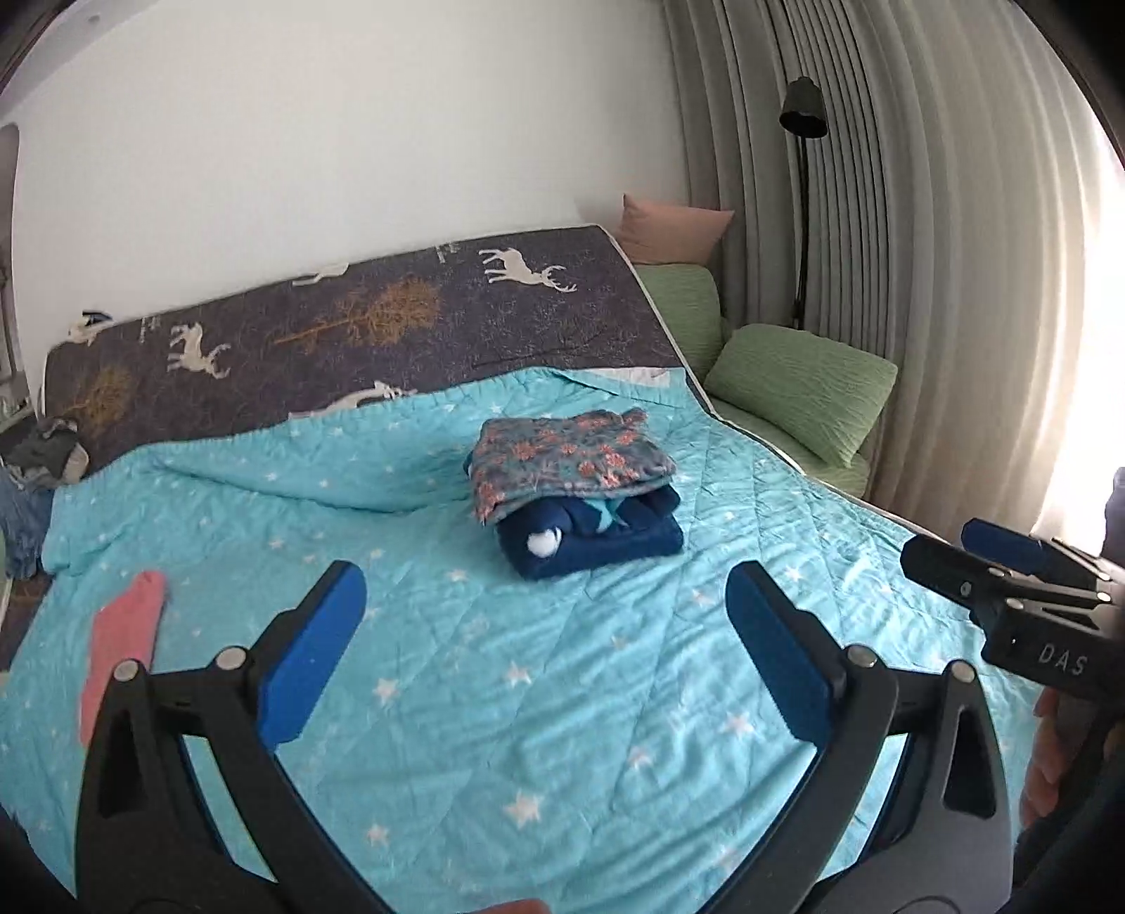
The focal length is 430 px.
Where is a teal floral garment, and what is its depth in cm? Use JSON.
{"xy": [591, 455], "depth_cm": 45.6}
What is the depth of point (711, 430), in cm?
88.9
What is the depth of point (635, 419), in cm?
51.9
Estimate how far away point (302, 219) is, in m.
0.983
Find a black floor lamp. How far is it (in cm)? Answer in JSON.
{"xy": [802, 115], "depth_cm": 69.7}
